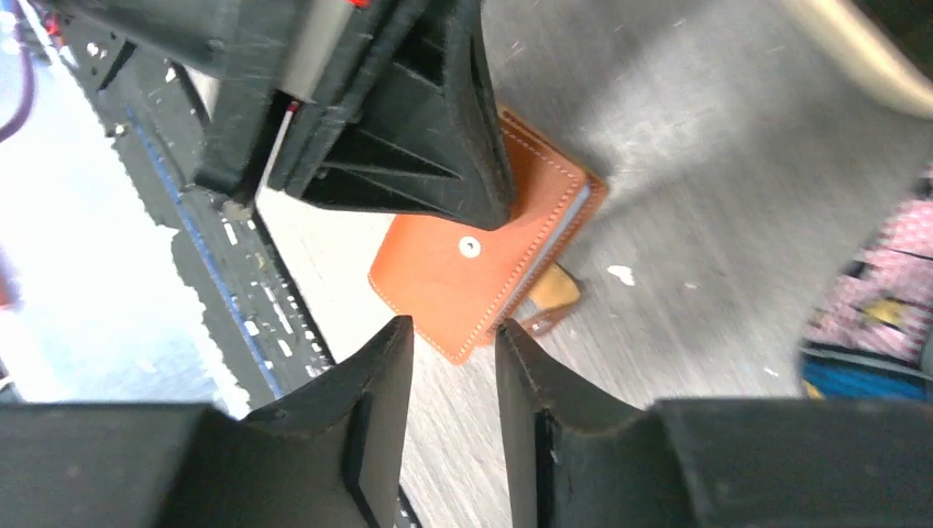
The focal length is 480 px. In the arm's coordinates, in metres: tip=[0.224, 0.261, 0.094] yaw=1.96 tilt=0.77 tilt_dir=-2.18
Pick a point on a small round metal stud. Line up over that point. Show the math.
Small round metal stud: at (470, 246)
Where the gripper would land: (513, 285)
Gap right in the image ≈ -0.020 m
Gap up in the image ≈ 0.014 m
Image right, in the arm's axes = (cos(yaw), sin(yaw)) = (cos(1.96), sin(1.96)) = (-0.379, 0.925)
Image up, in the arm's axes = (-sin(yaw), cos(yaw)) = (-0.925, -0.379)
Move = gap right × image right + gap up × image up = -0.020 × (-0.379, 0.925) + 0.014 × (-0.925, -0.379) = (-0.005, -0.024) m
Goal = tip + move = (0.224, 0.261) + (-0.005, -0.024) = (0.219, 0.237) m
Length of the move = √((-0.005)² + (-0.024)²) = 0.025 m
Lined up before the move (within 0.02 m)? 0.025 ≥ 0.02, so no
